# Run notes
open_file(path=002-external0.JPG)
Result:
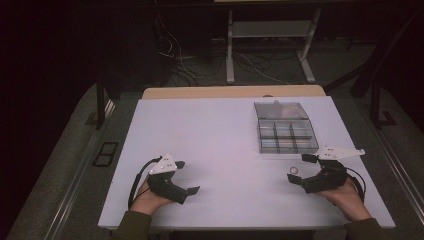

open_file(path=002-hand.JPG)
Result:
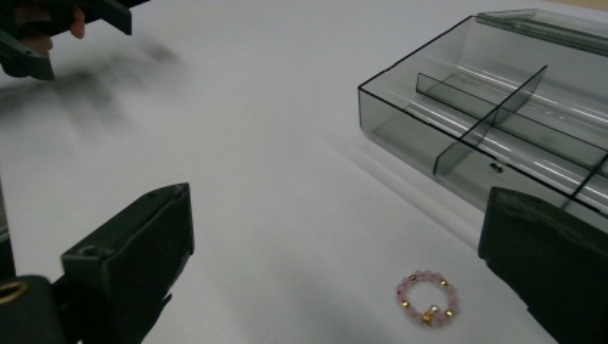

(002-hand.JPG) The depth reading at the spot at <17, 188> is 25.3 cm.
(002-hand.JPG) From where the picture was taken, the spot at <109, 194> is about 23.2 cm away.
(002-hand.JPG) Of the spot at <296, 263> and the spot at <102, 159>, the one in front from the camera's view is the spot at <296, 263>.
